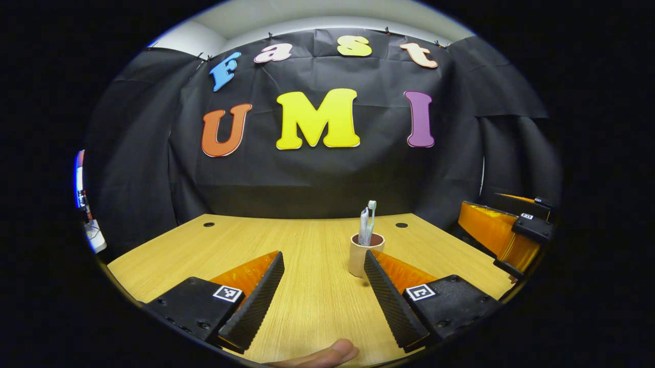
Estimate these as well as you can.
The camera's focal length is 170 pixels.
Estimate the distance from the camera to the point at column 328, row 114. Use a full sentence.
The scene depth at the point at column 328, row 114 is 54.6 centimetres.
Which is more close to camera, the point at column 262, row 207 or the point at column 304, row 309? Use a full sentence.
Out of the point at column 262, row 207 and the point at column 304, row 309, closest to the camera is the point at column 304, row 309.
Measure the point at column 261, row 102 to the point at column 431, row 83, straight line. Use a full sentence.
The actual distance between the point at column 261, row 102 and the point at column 431, row 83 is close to 77.3 centimetres.
The point at column 430, row 129: more than 100 centimetres from the lens or not? Yes or no?
No
Straight-line distance, the point at column 328, row 114 to the point at column 262, row 207? Use a full sentence.
The 3D distance between the point at column 328, row 114 and the point at column 262, row 207 comes to 47.2 centimetres.
